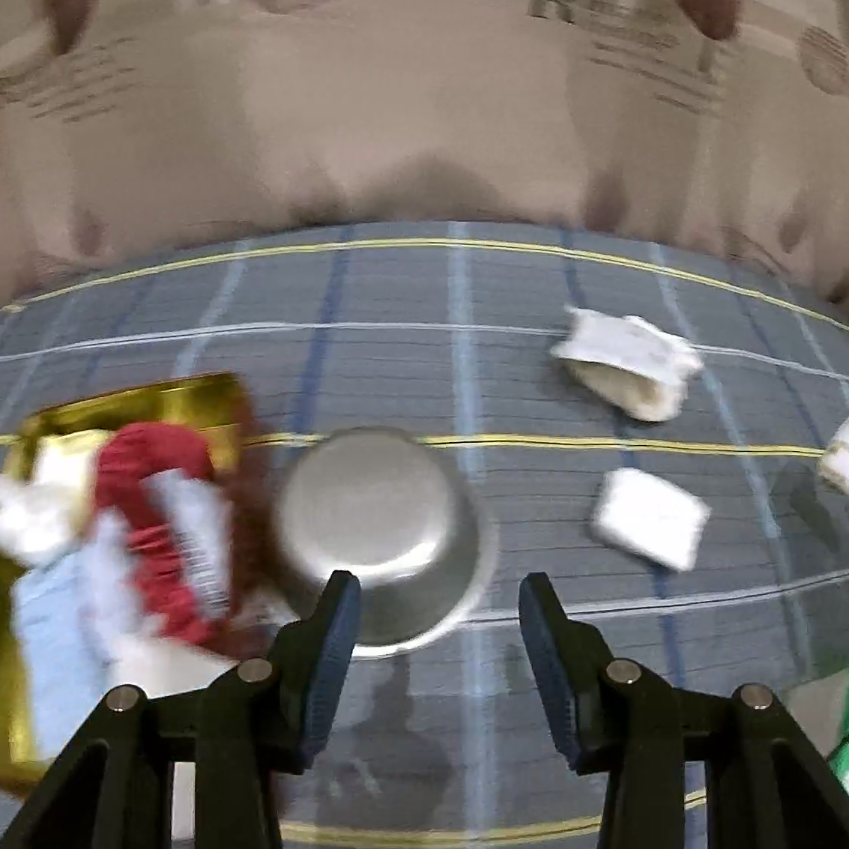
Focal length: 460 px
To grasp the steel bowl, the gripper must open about 3.9 inches.
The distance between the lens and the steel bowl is 8.0 inches.
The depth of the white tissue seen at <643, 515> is 9.3 inches.
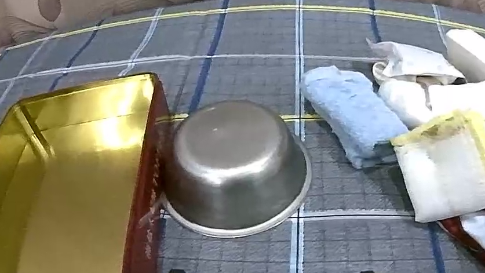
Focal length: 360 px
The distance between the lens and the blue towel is 10.8 inches.
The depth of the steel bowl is 9.6 inches.
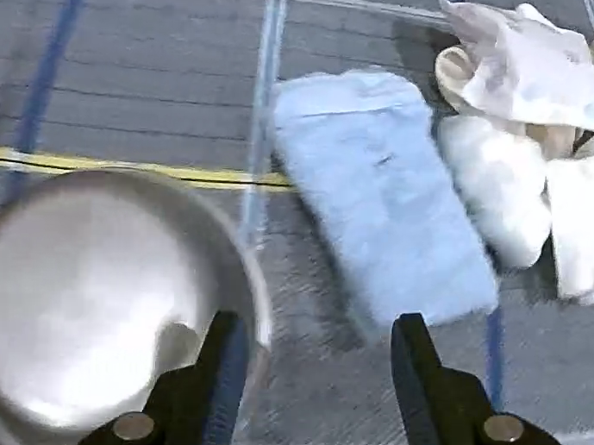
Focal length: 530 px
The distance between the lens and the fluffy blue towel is 7.8 inches.
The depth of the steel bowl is 6.0 inches.
